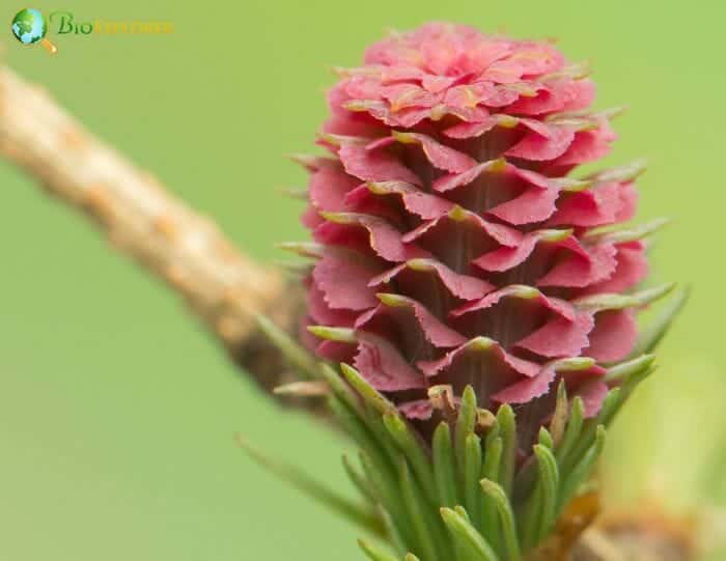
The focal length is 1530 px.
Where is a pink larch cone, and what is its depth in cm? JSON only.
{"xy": [471, 226], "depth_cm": 5.4}
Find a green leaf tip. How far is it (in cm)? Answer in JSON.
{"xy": [467, 535], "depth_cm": 5.4}
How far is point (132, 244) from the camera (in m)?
0.077
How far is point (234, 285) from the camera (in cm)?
7.6
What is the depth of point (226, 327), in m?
0.075
